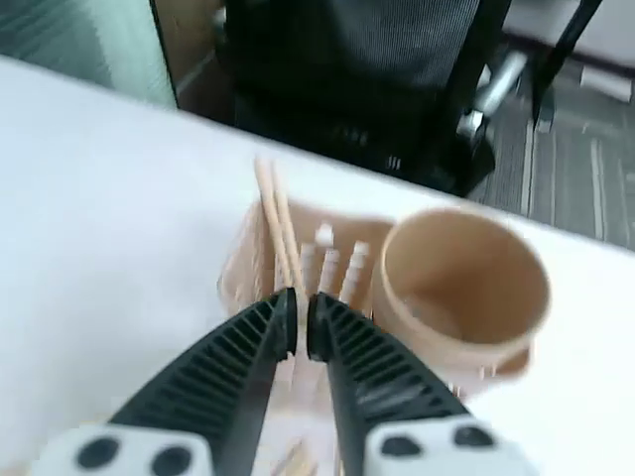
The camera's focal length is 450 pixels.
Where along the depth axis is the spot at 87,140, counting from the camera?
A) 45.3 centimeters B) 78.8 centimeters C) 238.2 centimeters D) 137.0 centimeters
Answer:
A
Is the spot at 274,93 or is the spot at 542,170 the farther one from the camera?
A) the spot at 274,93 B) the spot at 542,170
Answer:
B
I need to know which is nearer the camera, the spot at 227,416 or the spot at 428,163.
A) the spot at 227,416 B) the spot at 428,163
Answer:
A
